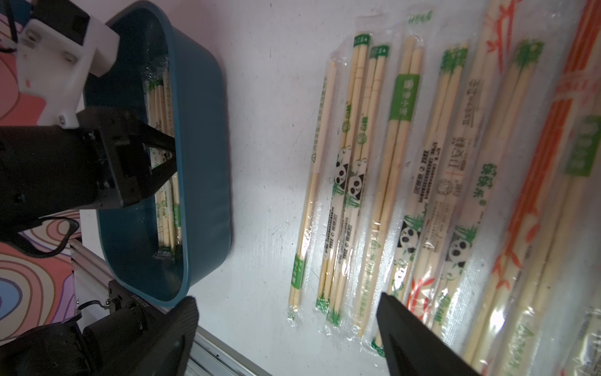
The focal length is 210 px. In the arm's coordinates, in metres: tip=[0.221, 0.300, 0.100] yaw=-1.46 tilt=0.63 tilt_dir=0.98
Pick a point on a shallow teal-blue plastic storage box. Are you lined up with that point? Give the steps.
Shallow teal-blue plastic storage box: at (157, 279)
Where the gripper would land, going straight down: (344, 248)
Offset right in the picture ≈ -0.198 m
Offset up in the picture ≈ -0.058 m
Picture right, in the arm's axes = (cos(yaw), sin(yaw)) = (cos(-1.46), sin(-1.46)) = (0.111, -0.994)
Picture up, in the arm's axes = (-sin(yaw), cos(yaw)) = (0.994, 0.111)
Move = offset right × picture right + offset up × picture up = -0.198 × (0.111, -0.994) + (-0.058) × (0.994, 0.111) = (-0.080, 0.190) m
New position = tip + move = (0.221, 0.300) + (-0.080, 0.190) = (0.141, 0.490) m
Length of the move = √((-0.080)² + 0.190²) = 0.206 m
Lined up (within 0.02 m)? 0.206 ≥ 0.02, so no
